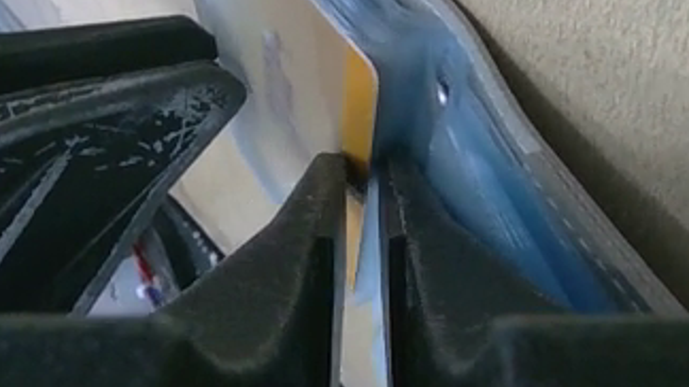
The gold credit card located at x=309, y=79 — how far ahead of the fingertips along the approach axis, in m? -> 0.013 m.
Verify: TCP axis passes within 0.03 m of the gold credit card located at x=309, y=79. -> Yes.
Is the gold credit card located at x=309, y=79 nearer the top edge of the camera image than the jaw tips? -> Yes.
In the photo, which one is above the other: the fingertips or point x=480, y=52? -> Point x=480, y=52.
